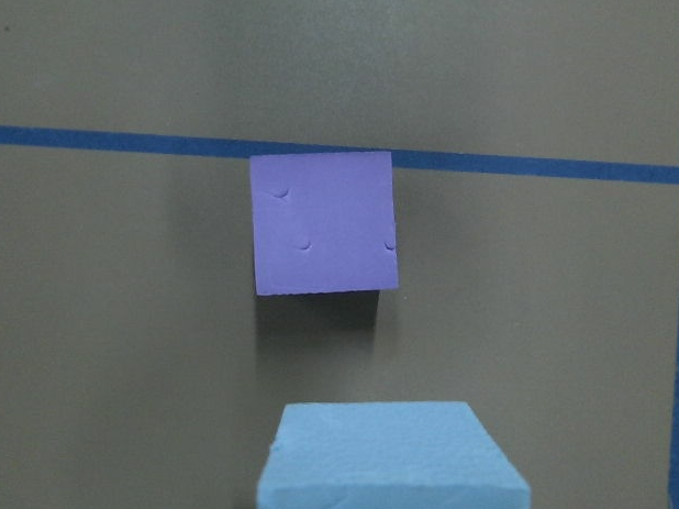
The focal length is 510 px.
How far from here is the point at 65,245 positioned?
0.256 meters

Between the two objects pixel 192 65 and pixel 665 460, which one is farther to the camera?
pixel 665 460

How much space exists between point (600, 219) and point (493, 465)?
0.196 metres

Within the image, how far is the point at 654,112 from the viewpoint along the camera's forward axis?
0.877 ft

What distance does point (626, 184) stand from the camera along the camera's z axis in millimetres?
268

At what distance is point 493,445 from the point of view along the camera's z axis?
0.125 m

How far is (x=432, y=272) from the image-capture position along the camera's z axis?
0.265 metres

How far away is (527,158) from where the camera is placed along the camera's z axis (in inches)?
10.43

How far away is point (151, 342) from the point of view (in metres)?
0.260

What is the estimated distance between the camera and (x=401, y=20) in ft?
0.852

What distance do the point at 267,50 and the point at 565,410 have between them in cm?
24.5

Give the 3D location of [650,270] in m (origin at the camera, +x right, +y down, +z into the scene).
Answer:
(0.167, 0.009, 0.271)

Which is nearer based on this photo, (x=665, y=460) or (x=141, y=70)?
(x=141, y=70)

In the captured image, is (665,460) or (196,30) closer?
(196,30)

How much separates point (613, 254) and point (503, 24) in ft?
0.439

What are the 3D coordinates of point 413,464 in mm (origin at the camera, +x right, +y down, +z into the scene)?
(17, 48, 116)

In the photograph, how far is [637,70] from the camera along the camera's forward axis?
0.266 meters

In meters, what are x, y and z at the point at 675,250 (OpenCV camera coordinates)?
(0.180, -0.002, 0.271)

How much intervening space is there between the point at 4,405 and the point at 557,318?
29.0 cm

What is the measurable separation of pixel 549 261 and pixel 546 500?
0.426ft

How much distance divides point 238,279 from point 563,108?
191 millimetres
